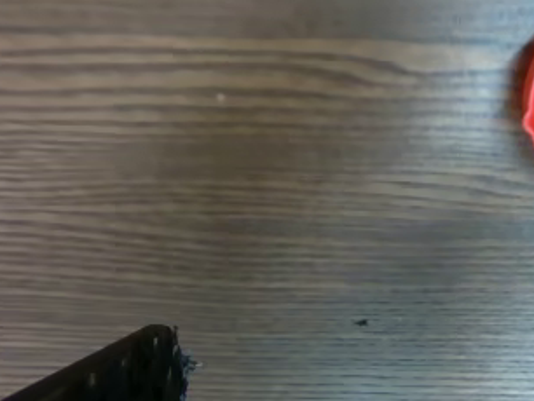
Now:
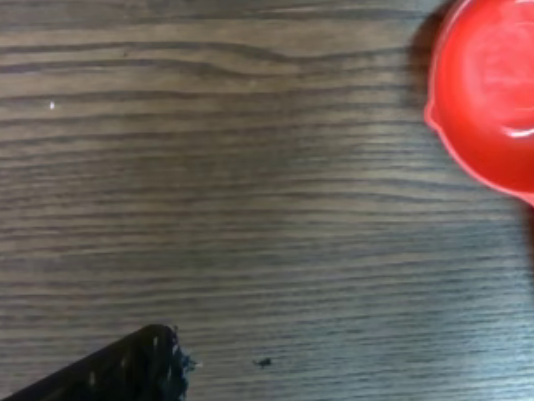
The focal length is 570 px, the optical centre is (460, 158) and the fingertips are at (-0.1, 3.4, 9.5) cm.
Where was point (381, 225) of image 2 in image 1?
[470, 214]
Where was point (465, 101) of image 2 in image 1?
out of view
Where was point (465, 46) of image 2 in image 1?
out of view
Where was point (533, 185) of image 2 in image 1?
out of view
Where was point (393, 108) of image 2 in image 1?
[488, 117]
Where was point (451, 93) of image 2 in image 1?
out of view
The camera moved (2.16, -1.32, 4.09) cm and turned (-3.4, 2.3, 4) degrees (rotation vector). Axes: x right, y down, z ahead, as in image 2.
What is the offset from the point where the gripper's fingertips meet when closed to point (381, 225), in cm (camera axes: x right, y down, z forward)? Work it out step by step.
Same point in image 1: (470, 214)
Lens distortion: small
With the camera's turn undone = (470, 214) rotated by (3.4, -2.3, -4) degrees = (450, 180)
Parallax in x = 450 - 381 = 69 px
Pixels from centre = 450 - 460 = -10 px
Depth = (focal length × move right - pixels from centre × move ahead) / parallax = (570 × 2.16 - (-10) × 4.09) / 69 = (1231.2 - (-40.9)) / 69 = 1272.1 / 69 = 18.4 cm
Right of the camera = (x - centre x) × depth / focal length = (381 - 460) × 18.4 / 570 = -2.6 cm
Down from the camera = (y - centre y) × depth / focal length = (225 - 158) × 18.4 / 570 = 2.2 cm
From the fingertips = (right, down, depth) - fingertips = (-2.6, 2.2, 18.4) - (-0.1, 3.4, 9.5) = (-2.5, -1.2, 8.9) cm
Would the fingertips close on that exact spot? no
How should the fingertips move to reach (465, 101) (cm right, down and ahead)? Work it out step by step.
Same point in image 1: out of view, so can't triangulate
Depth ≈ 17.3 cm
Right of the camera = (x - centre x) × depth / focal length = (465 - 460) × 17.3 / 570 = 0.2 cm
Down from the camera = (y - centre y) × depth / focal length = (101 - 158) × 17.3 / 570 = -1.7 cm
From the fingertips = (right, down, depth) - fingertips = (0.2, -1.7, 17.3) - (-0.1, 3.4, 9.5) = (0.3, -5.1, 7.8) cm
Would the fingertips close on that exact spot? no
